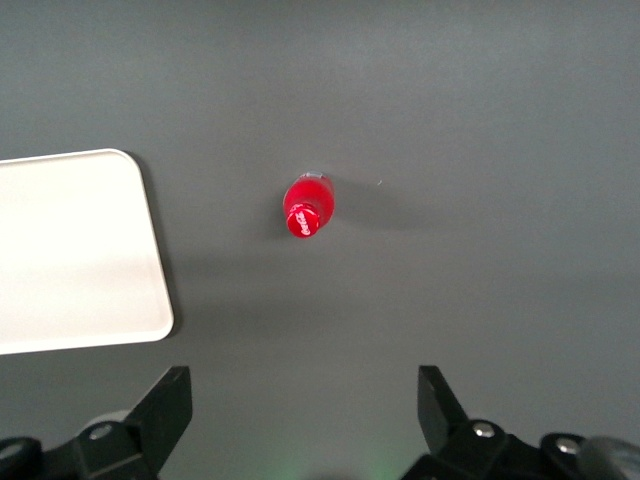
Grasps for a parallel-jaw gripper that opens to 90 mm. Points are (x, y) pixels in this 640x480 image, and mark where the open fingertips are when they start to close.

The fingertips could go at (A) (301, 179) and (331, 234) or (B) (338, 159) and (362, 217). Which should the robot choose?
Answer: A

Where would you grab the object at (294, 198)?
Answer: [[269, 223], [336, 192]]

